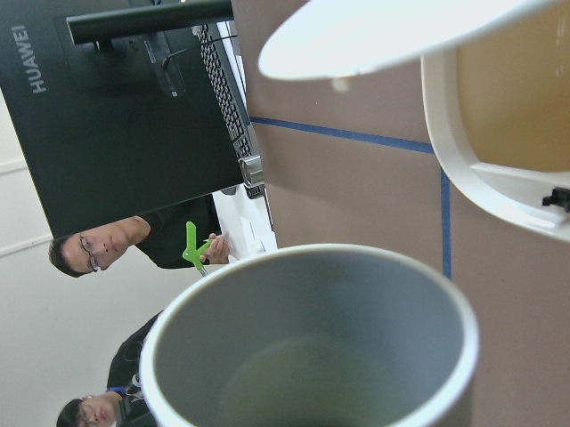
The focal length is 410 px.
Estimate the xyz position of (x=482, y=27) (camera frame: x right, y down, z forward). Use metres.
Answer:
(0.054, -0.051, 0.114)

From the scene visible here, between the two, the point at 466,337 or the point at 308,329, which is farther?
the point at 308,329

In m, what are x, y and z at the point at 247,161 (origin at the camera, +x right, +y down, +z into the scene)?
(-0.071, -0.093, 0.751)

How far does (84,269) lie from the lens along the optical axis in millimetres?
1510

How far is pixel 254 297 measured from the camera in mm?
134

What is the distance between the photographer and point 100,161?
64.6cm

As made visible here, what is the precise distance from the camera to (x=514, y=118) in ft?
0.701

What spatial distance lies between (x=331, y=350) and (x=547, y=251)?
0.255 metres

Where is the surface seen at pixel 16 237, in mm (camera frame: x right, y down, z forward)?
(-1475, 142, 2247)

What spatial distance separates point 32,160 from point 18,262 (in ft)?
6.659

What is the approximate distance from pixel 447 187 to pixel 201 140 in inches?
18.30

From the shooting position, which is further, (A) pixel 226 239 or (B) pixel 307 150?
(A) pixel 226 239

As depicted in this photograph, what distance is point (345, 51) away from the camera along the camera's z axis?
116mm

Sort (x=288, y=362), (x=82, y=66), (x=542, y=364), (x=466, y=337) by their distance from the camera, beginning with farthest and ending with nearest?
(x=82, y=66)
(x=542, y=364)
(x=288, y=362)
(x=466, y=337)

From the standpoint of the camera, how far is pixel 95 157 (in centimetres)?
64.4

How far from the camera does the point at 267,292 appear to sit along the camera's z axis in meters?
0.135

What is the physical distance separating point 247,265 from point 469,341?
0.069 m

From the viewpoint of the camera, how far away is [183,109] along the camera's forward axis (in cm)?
71.4

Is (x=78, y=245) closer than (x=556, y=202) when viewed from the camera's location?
No

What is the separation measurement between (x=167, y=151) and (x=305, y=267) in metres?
0.608

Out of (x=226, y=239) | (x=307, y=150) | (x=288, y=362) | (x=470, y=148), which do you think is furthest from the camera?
(x=226, y=239)

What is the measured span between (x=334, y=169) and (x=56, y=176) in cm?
41.5

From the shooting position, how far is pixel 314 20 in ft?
0.443
